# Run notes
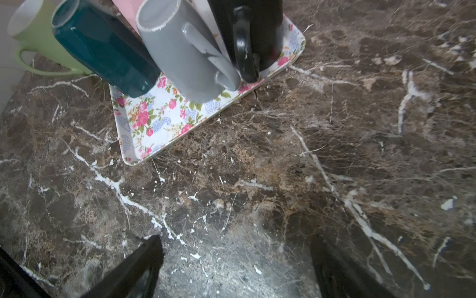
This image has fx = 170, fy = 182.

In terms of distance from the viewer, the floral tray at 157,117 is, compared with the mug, farther.
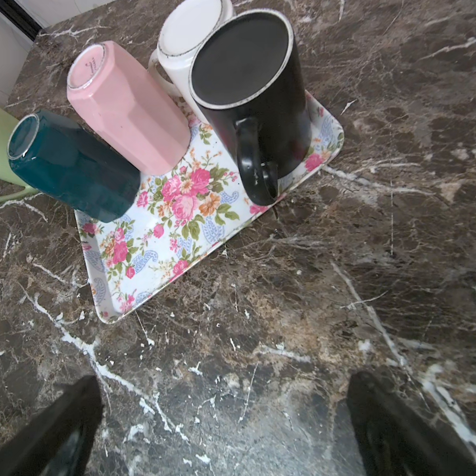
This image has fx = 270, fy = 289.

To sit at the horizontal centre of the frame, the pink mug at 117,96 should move right.
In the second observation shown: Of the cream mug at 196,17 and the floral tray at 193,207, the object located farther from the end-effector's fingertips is the cream mug.
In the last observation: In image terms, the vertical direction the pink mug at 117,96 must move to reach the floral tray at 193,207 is down.
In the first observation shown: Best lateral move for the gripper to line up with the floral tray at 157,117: left.
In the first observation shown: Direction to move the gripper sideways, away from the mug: right.
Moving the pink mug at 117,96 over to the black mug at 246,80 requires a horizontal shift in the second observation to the right.
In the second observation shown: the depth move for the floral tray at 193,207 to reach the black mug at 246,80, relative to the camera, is closer
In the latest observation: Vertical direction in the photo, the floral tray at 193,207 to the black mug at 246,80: up.
